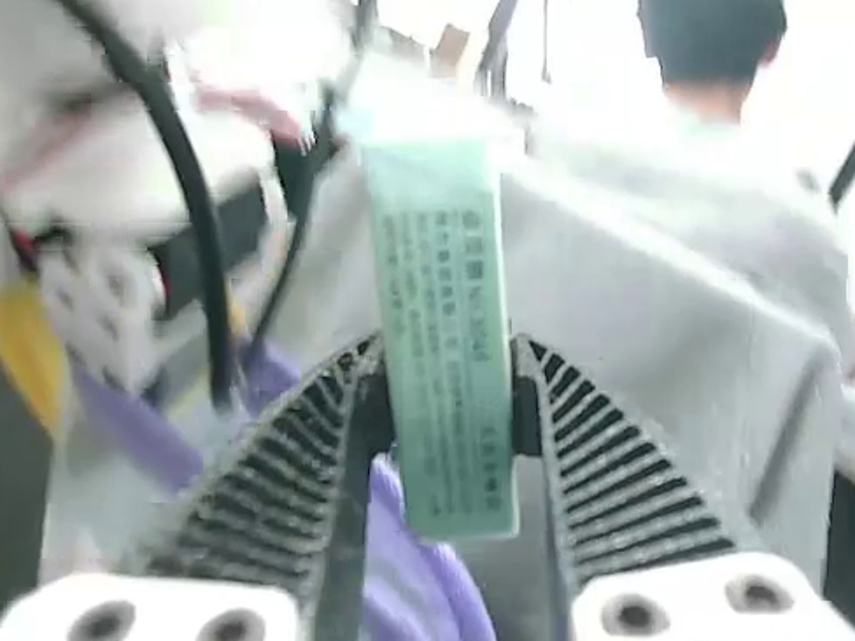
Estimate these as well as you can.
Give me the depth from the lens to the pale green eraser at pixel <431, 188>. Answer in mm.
Around 108 mm.
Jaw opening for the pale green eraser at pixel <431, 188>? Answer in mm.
About 17 mm.
